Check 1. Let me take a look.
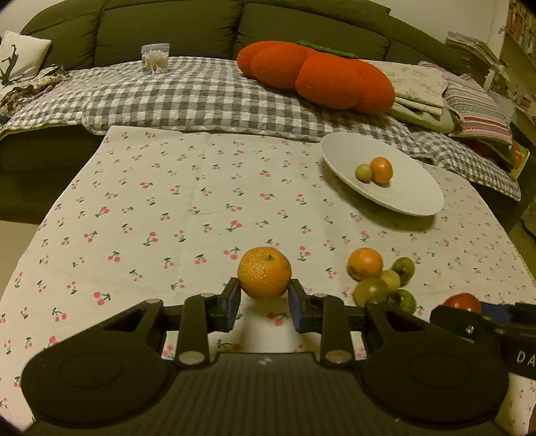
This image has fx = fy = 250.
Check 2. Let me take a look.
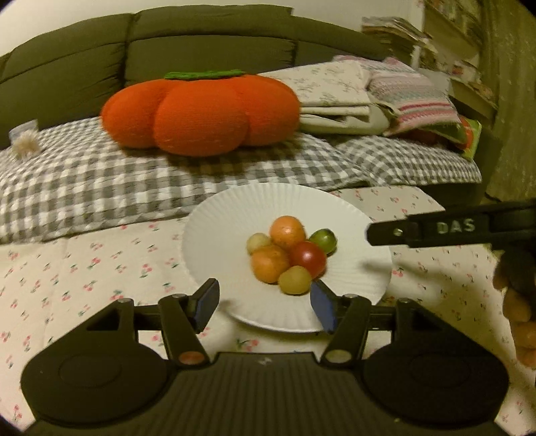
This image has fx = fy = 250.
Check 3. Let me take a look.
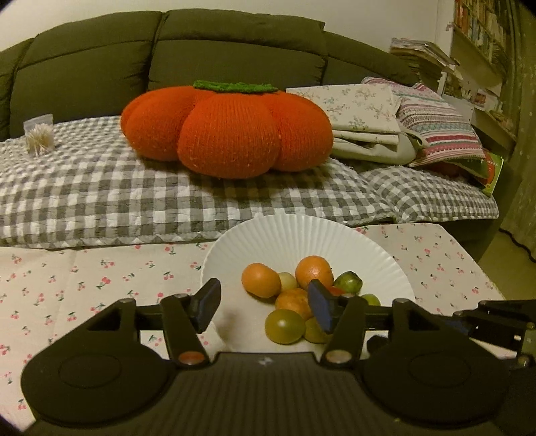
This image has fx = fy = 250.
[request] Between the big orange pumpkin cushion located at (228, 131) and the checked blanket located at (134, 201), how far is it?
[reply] 14.1 cm.
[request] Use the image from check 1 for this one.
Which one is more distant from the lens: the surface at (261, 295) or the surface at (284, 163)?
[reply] The surface at (284, 163).
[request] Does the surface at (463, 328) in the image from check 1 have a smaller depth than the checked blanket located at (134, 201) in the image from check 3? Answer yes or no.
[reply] Yes.
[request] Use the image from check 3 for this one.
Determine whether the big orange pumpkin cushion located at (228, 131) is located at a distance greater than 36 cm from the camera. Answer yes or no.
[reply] No.
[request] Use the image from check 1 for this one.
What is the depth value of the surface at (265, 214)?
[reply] 27.8 cm.
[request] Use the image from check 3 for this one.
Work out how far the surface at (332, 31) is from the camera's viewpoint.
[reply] 84.1 cm.
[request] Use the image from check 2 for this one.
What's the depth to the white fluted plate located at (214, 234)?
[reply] 25.4 cm.
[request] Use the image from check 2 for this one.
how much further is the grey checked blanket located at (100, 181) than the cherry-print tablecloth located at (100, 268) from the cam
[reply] 4.8 cm.
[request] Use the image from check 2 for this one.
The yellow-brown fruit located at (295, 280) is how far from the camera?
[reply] 20.9 cm.
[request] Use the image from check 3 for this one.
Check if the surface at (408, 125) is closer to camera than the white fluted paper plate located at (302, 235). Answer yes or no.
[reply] No.
